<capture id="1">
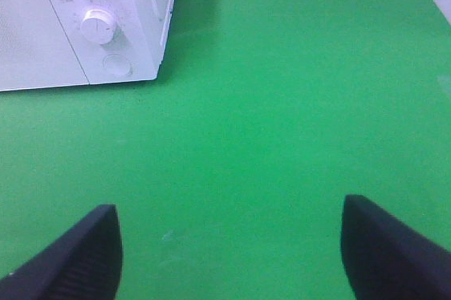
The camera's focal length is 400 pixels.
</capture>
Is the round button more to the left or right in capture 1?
left
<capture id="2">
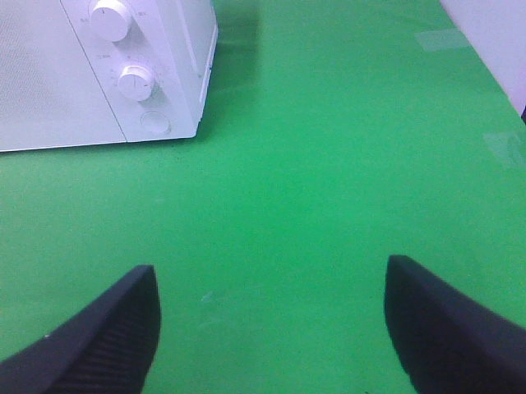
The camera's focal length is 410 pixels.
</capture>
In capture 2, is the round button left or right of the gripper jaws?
left
